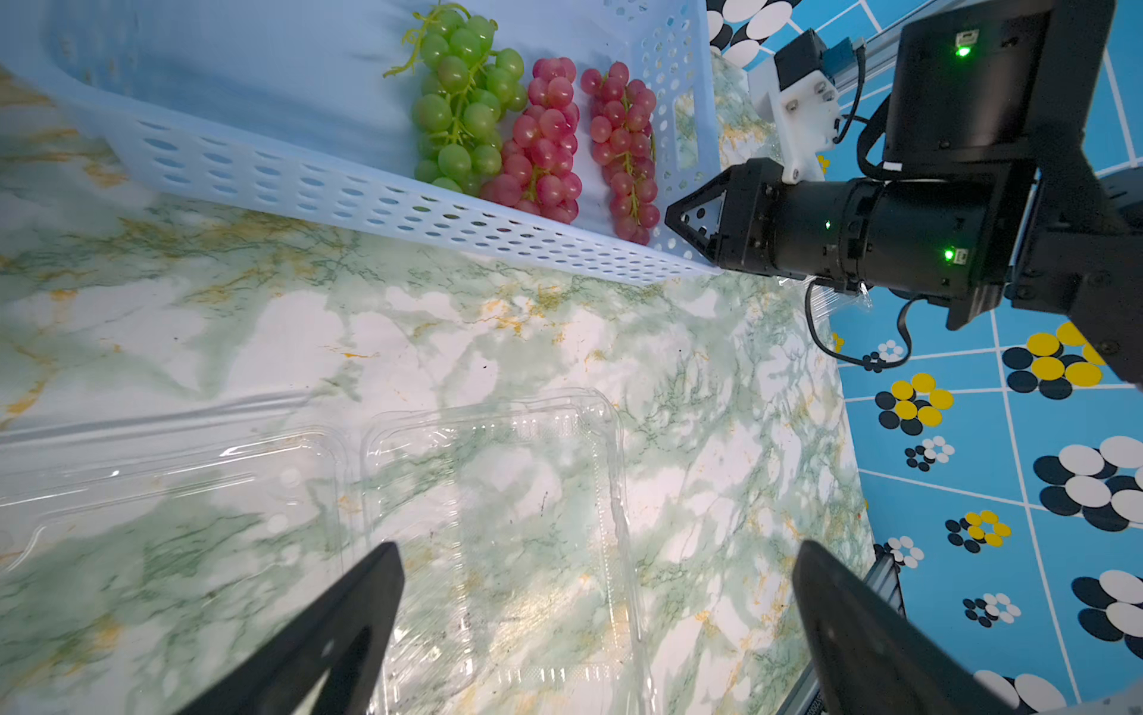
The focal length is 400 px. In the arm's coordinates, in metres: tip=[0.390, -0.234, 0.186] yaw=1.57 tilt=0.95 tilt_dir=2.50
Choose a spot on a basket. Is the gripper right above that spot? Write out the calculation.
Basket: pixel (244, 108)
Where the gripper would land: (393, 493)
Offset right in the picture ~ -0.091 m
Offset up in the picture ~ 0.179 m
Picture right, in the arm's axes = (cos(yaw), sin(yaw)) = (cos(1.57), sin(1.57)) = (0.001, 1.000)
Picture up, in the arm's axes = (-sin(yaw), cos(yaw)) = (-1.000, 0.001)
Move = offset right * picture right + offset up * picture up = -0.091 * (0.001, 1.000) + 0.179 * (-1.000, 0.001) = (-0.179, -0.091) m
New position = tip + move = (0.390, -0.234) + (-0.179, -0.091) = (0.211, -0.325) m
Length of the move = sqrt((-0.179)**2 + (-0.091)**2) = 0.201 m
Lined up (within 0.02 m)? 0.201 >= 0.02, so no
